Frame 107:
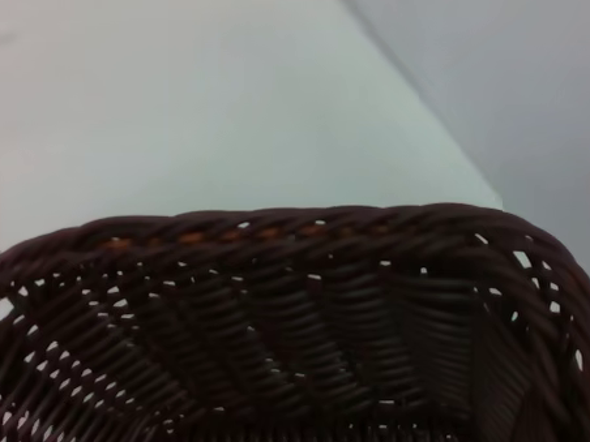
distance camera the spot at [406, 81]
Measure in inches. 17.8
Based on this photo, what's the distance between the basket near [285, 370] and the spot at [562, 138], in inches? 6.1
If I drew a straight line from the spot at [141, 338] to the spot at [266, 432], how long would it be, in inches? 2.6
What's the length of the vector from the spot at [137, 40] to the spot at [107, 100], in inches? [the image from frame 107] 1.9
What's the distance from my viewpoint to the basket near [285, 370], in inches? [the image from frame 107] 12.1
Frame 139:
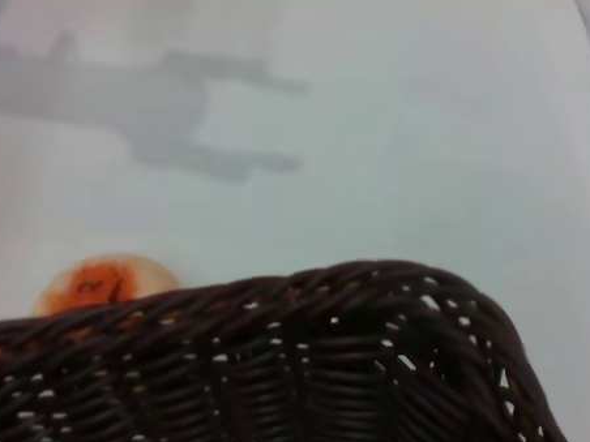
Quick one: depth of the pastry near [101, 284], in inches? 12.2
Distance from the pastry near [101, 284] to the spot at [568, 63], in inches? 13.7
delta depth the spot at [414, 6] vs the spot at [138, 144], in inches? 4.4
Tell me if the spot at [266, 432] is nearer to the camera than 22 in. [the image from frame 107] Yes.
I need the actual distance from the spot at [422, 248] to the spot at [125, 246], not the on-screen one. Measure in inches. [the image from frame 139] 5.7
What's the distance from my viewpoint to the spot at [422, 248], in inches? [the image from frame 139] 15.5
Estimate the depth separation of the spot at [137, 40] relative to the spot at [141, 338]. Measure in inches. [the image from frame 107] 7.0
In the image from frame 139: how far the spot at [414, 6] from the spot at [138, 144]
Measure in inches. 8.8
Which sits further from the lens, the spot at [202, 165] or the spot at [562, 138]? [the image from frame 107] spot at [202, 165]
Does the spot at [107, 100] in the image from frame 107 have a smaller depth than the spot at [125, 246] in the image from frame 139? No.
